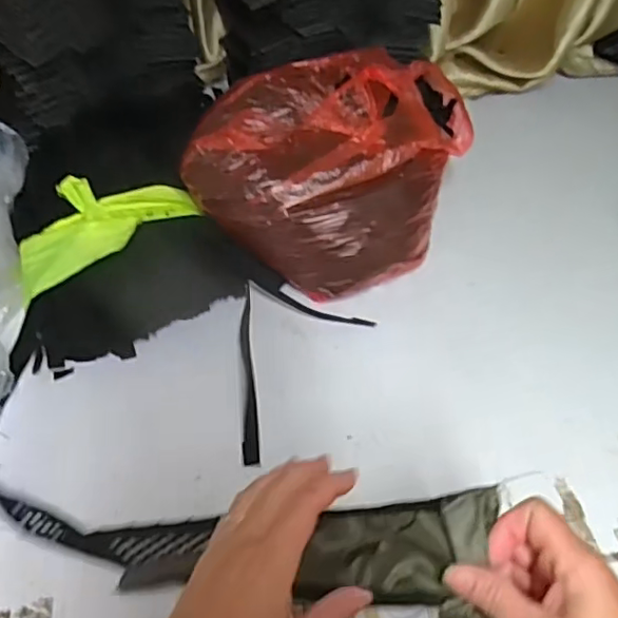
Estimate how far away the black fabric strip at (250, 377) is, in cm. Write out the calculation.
Opposite edges: (247, 286), (251, 465)
True span ≈ 17.5 cm
Span in pixels = √((251 - 247)² + (465 - 286)²) = 179 px
Focal length ≈ 620 px
Distance = focal length · true span / span in pixels = 620 · 17.5 / 179 = 60.6 cm
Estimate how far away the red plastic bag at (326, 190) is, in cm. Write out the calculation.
Opposite edges: (183, 153), (466, 152)
True span ≈ 32.0 cm
Span in pixels = √((466 - 183)² + (153 - 152)²) = 283 px
Distance = focal length · true span / span in pixels = 620 · 32.0 / 283 = 70.1 cm
